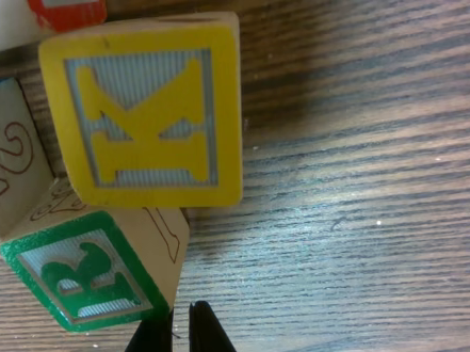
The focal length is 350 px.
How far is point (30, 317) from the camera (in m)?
0.133
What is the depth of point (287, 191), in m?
0.092
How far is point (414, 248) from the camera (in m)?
0.096
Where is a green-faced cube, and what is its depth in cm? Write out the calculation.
Pixel: (94, 256)
Endpoints: (12, 240), (177, 284)
Size in the image = √((177 - 12)² + (284 - 240)²) = 171 px
Actual size ≈ 3.8 cm
Distance from the camera = focal length · actual size / size in the image = 350 · 3.8 / 171 = 7.8 cm
